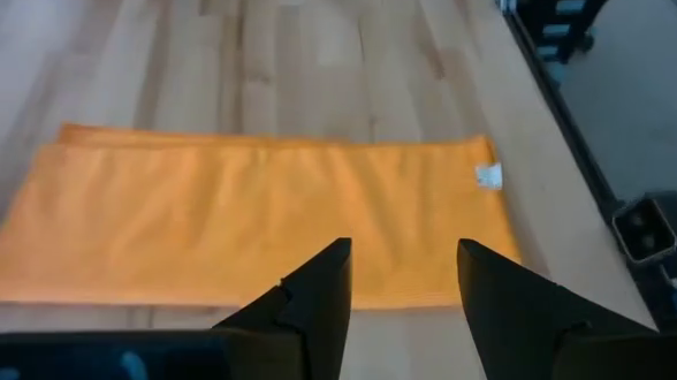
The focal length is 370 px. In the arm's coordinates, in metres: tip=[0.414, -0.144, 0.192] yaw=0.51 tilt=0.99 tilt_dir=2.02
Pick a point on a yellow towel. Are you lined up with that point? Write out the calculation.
Yellow towel: pixel (154, 220)
Where the gripper would land if lowered straight down: (365, 370)
Error right in the picture ≈ -0.169 m
Error up in the picture ≈ 0.106 m
Picture right, in the arm's axes = (cos(yaw), sin(yaw)) = (cos(0.51), sin(0.51)) = (0.873, 0.488)
Picture up, in the arm's axes = (-sin(yaw), cos(yaw)) = (-0.488, 0.873)
Move = error right × picture right + error up × picture up = -0.169 × (0.873, 0.488) + 0.106 × (-0.488, 0.873) = (-0.199, 0.010) m
Target = tip + move = (0.414, -0.144) + (-0.199, 0.010) = (0.215, -0.134) m
Distance to move = √((-0.199)² + 0.010²) = 0.199 m
Lined up (within 0.02 m)? 0.199 ≥ 0.02, so no
